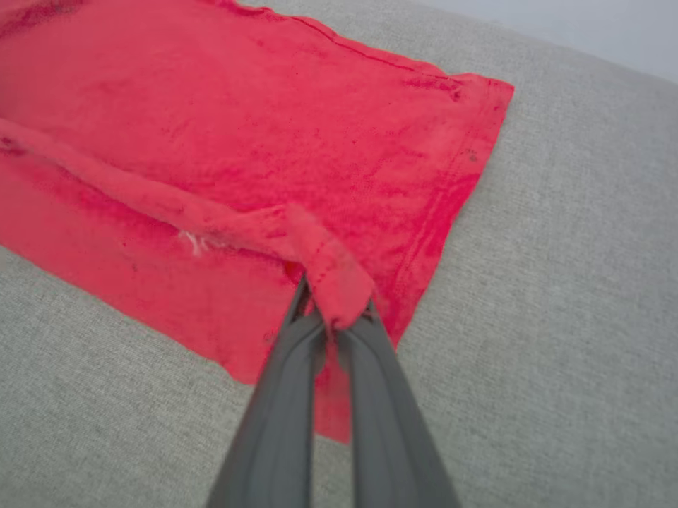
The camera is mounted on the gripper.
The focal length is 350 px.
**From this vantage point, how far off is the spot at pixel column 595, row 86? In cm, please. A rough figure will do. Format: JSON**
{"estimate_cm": 27}

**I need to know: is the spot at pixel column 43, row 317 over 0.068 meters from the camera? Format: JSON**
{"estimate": true}

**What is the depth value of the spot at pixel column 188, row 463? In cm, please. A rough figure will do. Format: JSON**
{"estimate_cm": 15}

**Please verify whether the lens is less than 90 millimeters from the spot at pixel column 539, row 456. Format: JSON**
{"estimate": false}

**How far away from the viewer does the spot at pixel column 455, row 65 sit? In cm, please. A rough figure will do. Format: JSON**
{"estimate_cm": 26}

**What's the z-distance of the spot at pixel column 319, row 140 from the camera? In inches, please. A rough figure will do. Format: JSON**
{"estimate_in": 8}

